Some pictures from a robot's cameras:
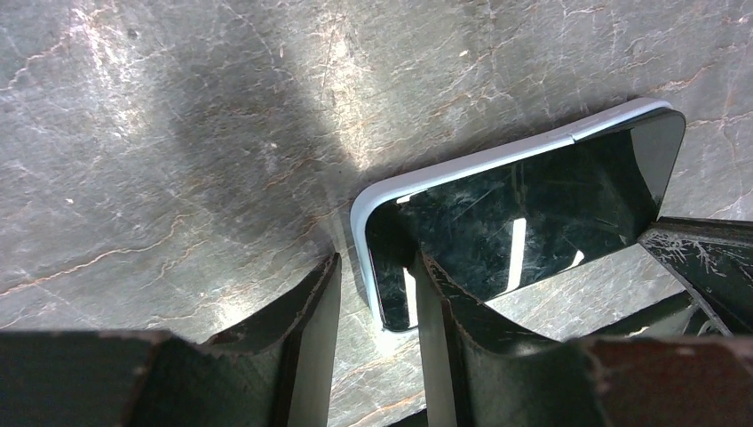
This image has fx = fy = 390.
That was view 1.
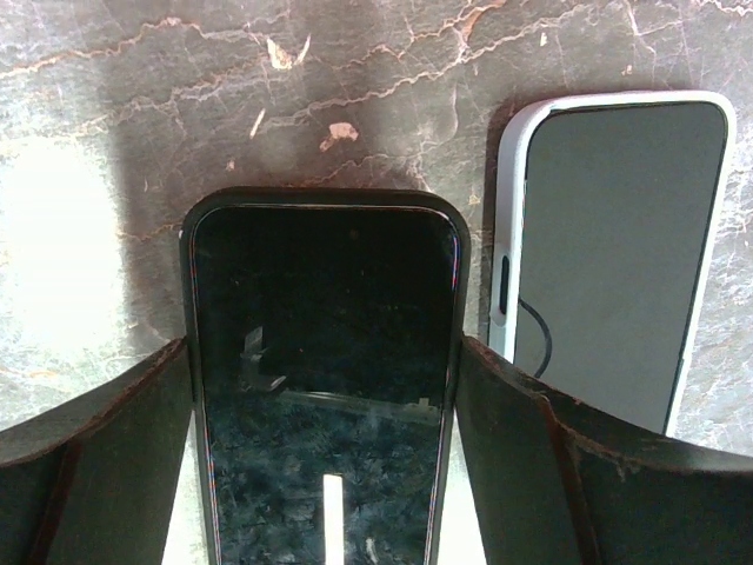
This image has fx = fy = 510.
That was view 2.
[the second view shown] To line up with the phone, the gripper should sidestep right.
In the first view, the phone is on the right.
